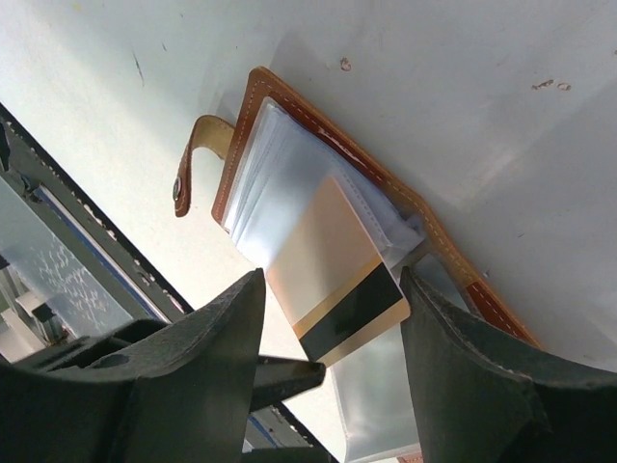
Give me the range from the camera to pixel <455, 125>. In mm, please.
114 mm
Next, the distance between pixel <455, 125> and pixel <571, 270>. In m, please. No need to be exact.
0.05 m
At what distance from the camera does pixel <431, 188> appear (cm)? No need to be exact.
13 cm
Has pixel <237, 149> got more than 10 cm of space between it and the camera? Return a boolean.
true
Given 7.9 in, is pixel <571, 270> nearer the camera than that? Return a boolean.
true
